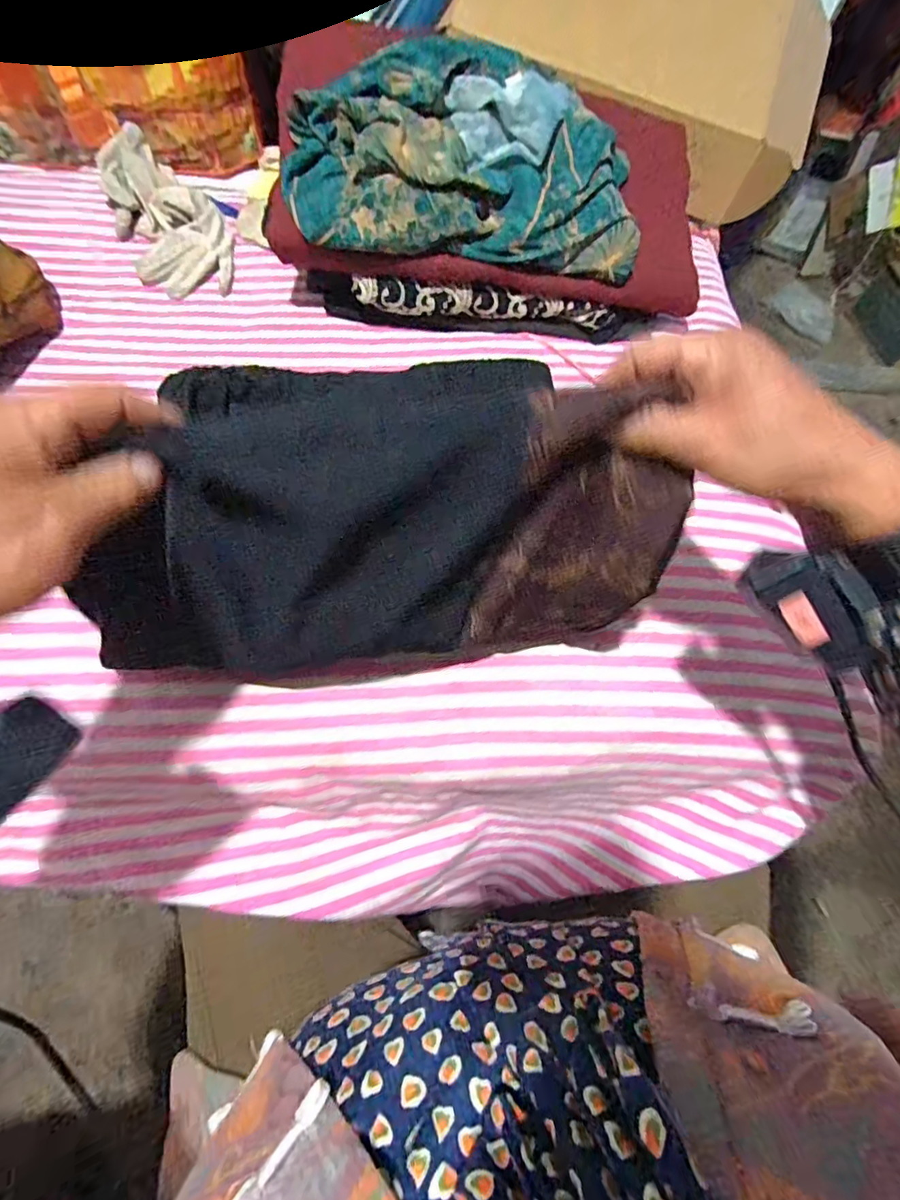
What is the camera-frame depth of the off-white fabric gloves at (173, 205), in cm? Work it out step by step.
Edges: (96, 159), (231, 290)
Physical span parallel to the image plane ~ 19.6 cm
Span in the image = sqrt((231 - 96)**2 + (290 - 159)**2) = 188 px
Focal length ~ 540 px
Distance = focal length * physical span / span in the image = 540 * 19.6 / 188 = 56.3 cm
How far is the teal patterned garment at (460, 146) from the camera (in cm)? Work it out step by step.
Edges: (289, 131), (629, 173)
Physical span parallel to the image plane ~ 29.8 cm
Span in the image = sqrt((629 - 289)**2 + (173 - 131)**2) = 343 px
Distance = focal length * physical span / span in the image = 540 * 29.8 / 343 = 46.9 cm
